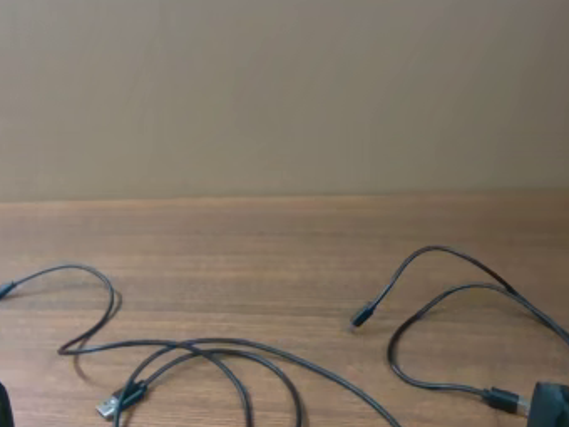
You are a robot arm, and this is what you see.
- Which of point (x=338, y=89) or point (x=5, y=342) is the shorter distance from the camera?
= point (x=5, y=342)
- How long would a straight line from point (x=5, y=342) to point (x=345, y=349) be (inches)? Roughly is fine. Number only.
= 10
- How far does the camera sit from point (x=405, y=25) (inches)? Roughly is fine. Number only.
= 21
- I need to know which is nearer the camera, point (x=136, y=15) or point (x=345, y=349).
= point (x=345, y=349)
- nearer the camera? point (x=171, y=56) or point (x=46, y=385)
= point (x=46, y=385)
